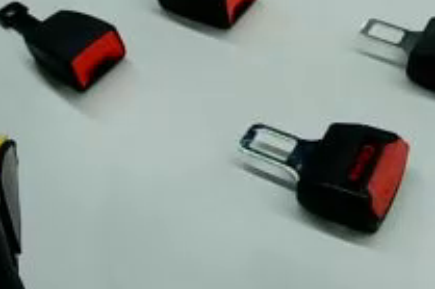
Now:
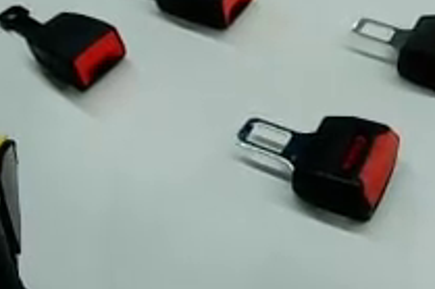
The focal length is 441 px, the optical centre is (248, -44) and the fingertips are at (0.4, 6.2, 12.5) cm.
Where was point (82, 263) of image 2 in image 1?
[79, 263]
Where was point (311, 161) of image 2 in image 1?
[317, 171]
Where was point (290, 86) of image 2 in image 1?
[295, 89]
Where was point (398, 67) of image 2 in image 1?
[407, 71]
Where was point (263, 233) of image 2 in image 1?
[263, 239]
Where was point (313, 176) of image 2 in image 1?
[319, 187]
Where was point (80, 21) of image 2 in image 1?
[78, 20]
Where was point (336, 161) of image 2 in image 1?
[343, 171]
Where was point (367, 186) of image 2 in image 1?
[375, 198]
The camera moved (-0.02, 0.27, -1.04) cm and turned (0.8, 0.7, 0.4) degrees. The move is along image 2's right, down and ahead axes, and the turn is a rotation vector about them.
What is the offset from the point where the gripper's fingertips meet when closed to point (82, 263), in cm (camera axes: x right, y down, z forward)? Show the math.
Match in image 1: (79, 263)
Lens distortion: too large to triangulate
Depth ≈ 17.8 cm
Right of the camera ≈ -8.8 cm
Down from the camera ≈ 16.2 cm
From the fingertips = (right, down, depth) - fingertips = (-8.8, 16.2, 17.8) - (0.4, 6.2, 12.5) = (-9.2, 10.0, 5.3) cm
Between the fingers? no
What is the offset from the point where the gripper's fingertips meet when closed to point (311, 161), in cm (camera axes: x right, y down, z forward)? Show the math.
Match in image 1: (317, 171)
Lens distortion: too large to triangulate
Depth ≈ 20.6 cm
Right of the camera ≈ 3.2 cm
Down from the camera ≈ 10.4 cm
From the fingertips = (right, down, depth) - fingertips = (3.2, 10.4, 20.6) - (0.4, 6.2, 12.5) = (2.8, 4.2, 8.1) cm
Between the fingers? no
